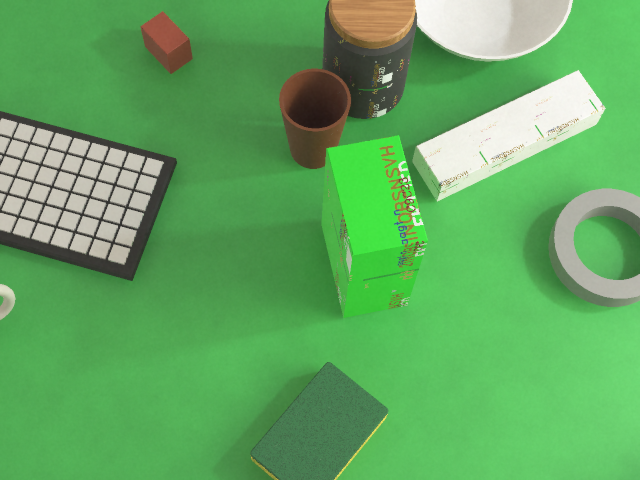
Of the box at x=371, y=225 and the surface at x=54, y=138, which one is farther from the camera?
surface at x=54, y=138
Of the surface at x=320, y=11 and the sponge at x=320, y=429, which one is farther from the camera?
surface at x=320, y=11
Of the surface at x=361, y=11 and the surface at x=494, y=50, which one is farther from the camera?
surface at x=494, y=50
Measure the straight-line distance from the sponge at x=320, y=429 to the cup at x=314, y=109. [cm] Number only.
31.2
Can you estimate how far the box at x=371, y=225 is from the surface at x=116, y=234 in cm? Number only.
27.9
Depth to the cup at x=314, y=109, please. [cm] Number only.
101.6
distance from camera to the surface at x=116, y=234 in cm? Number only.
98.6
If I'm looking through this camera, how far away is the surface at x=625, y=327 in cm? Number only.
97.8
